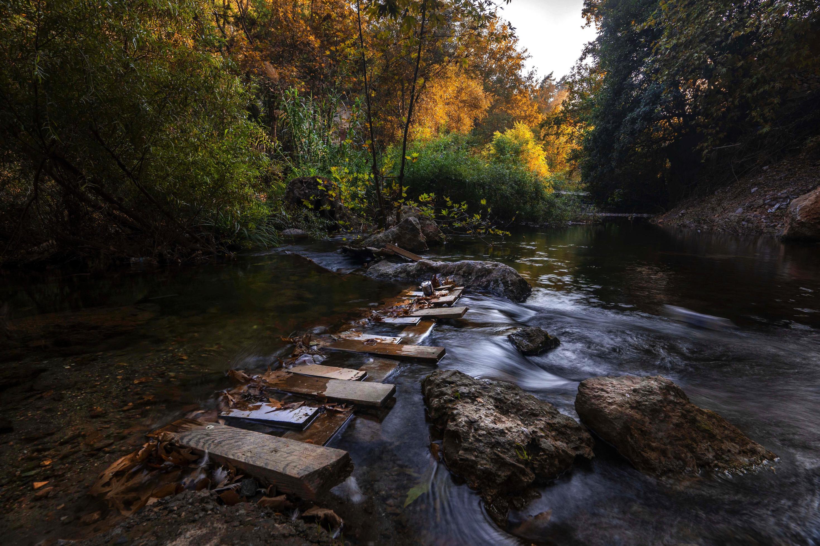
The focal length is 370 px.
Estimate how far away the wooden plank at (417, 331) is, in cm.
390.4
